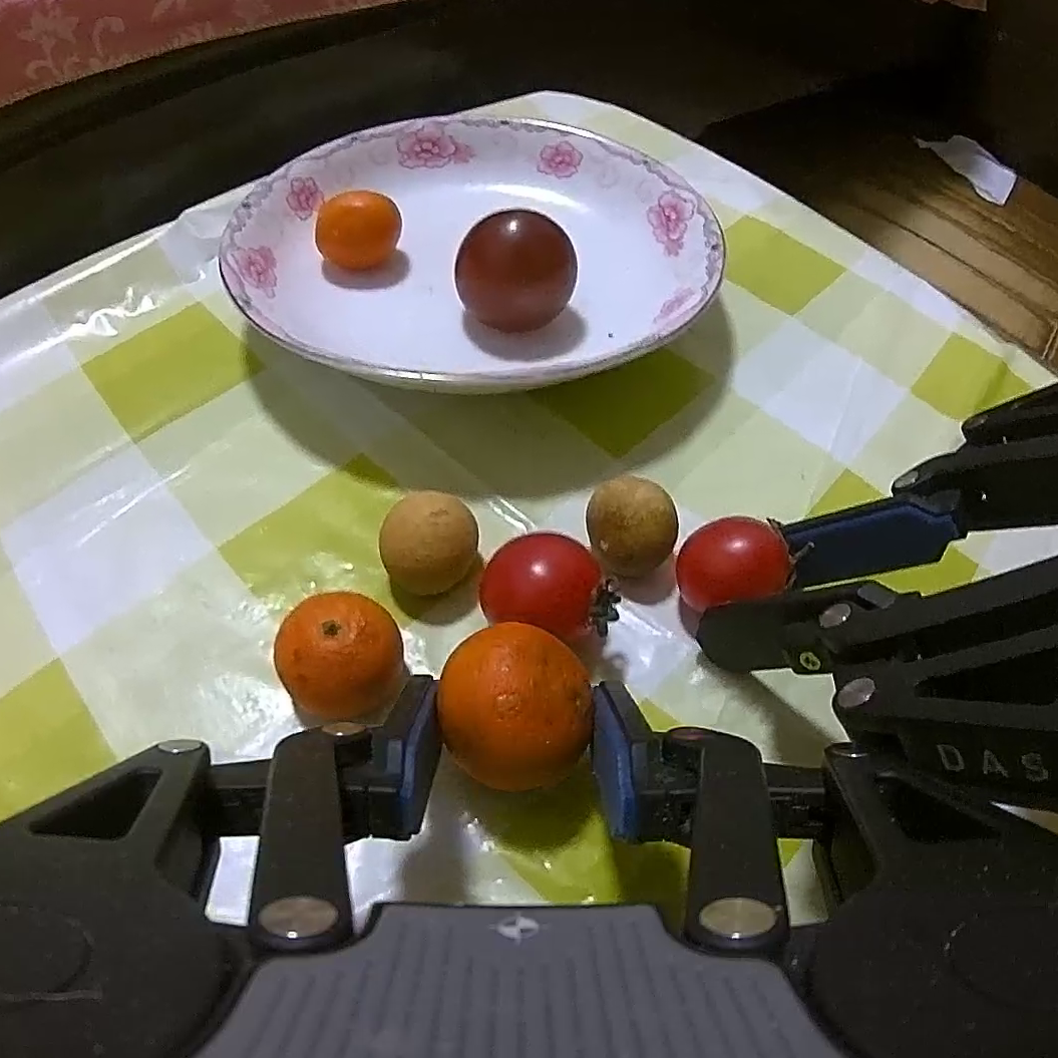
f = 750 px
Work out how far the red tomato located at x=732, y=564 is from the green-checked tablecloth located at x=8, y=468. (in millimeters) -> 226
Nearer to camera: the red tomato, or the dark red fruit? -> red tomato
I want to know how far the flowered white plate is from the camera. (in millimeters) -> 196
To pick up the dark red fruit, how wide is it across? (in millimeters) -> 40
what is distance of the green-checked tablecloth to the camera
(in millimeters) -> 208
